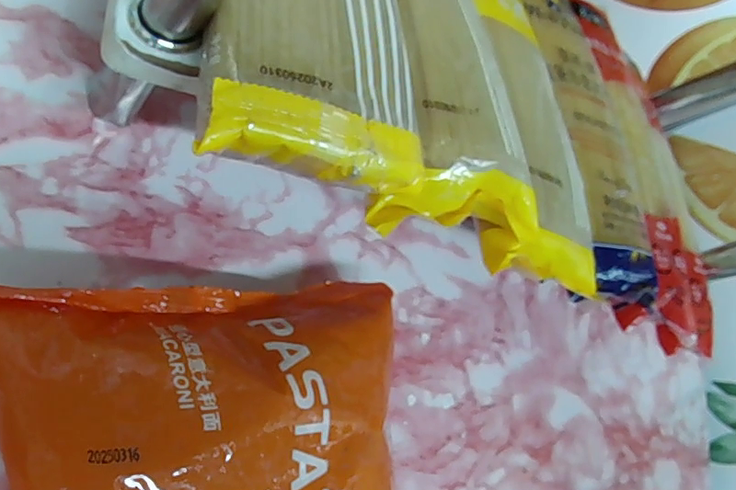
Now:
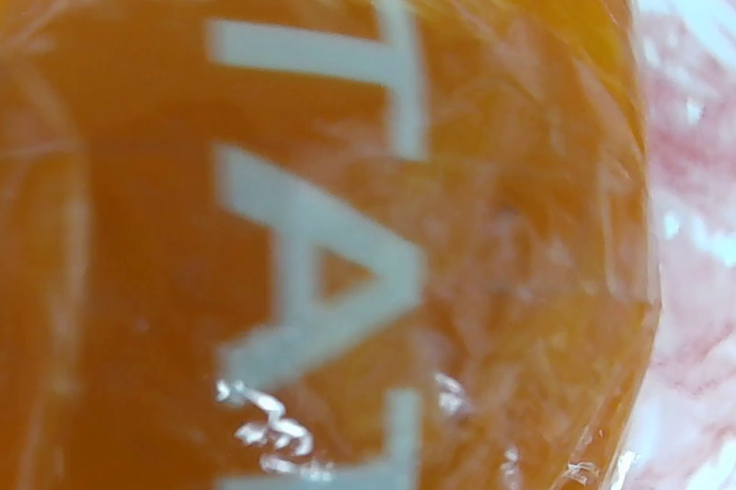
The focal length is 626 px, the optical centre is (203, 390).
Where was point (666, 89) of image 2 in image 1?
[410, 333]
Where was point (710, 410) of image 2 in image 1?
[443, 477]
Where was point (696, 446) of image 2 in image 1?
out of view
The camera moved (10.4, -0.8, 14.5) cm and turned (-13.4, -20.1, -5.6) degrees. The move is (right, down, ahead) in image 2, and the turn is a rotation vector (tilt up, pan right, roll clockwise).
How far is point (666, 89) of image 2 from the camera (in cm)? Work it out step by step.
Match in image 1: (410, 333)
Lens distortion: too large to triangulate
Depth ≈ 10.3 cm
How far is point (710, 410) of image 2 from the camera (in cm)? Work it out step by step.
Match in image 1: (443, 477)
Lens distortion: too large to triangulate
Depth ≈ 11.5 cm
